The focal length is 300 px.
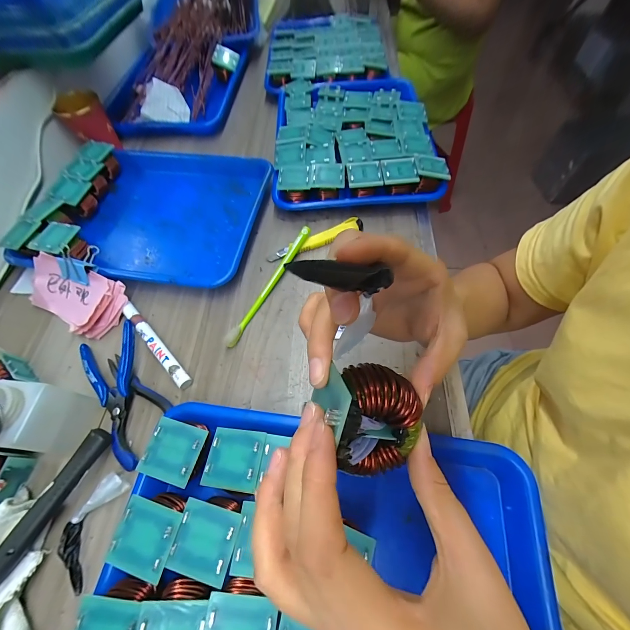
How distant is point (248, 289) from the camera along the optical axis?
0.384 m

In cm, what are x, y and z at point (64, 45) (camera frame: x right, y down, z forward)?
(-36.7, -39.5, 43.9)

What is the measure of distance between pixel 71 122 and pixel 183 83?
0.867 feet

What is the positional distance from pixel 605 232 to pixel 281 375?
30.3 centimetres

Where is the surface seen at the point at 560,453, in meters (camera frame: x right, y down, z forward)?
(0.193, 0.109, 0.235)

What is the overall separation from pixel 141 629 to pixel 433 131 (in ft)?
4.776

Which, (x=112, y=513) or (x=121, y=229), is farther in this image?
(x=121, y=229)

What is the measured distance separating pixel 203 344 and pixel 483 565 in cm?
31.4

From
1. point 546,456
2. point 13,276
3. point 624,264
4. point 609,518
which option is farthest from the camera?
point 13,276

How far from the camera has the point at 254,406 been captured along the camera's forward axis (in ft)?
1.032

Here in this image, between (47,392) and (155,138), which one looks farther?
(155,138)

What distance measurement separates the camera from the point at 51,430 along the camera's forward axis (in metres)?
0.261

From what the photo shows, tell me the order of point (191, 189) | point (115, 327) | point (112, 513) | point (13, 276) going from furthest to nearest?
point (191, 189), point (13, 276), point (115, 327), point (112, 513)

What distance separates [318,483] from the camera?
0.102m

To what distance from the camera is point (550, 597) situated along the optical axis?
0.208m

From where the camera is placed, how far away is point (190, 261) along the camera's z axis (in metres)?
0.419

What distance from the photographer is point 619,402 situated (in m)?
0.189

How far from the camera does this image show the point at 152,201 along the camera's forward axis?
501 mm

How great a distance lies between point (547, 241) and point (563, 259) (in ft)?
0.081

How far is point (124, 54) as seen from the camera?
77.3 centimetres

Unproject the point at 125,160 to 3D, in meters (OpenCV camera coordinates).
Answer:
(-0.331, -0.270, 0.522)

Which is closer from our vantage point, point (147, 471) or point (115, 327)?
point (147, 471)
